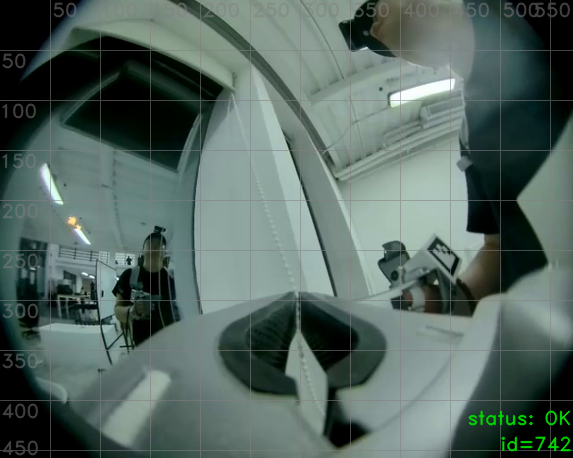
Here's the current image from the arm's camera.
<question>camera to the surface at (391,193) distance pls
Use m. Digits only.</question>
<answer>1.91</answer>
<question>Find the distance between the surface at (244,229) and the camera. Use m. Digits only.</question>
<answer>0.24</answer>
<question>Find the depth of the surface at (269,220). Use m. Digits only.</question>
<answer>0.22</answer>
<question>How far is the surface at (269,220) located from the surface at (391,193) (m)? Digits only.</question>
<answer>2.48</answer>
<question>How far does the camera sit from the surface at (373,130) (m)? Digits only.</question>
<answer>1.62</answer>
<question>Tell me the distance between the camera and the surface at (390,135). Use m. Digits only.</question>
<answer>1.64</answer>
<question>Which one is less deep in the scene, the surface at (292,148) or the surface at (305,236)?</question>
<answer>surface at (305,236)</answer>
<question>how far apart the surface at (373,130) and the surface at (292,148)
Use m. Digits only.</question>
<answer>1.49</answer>
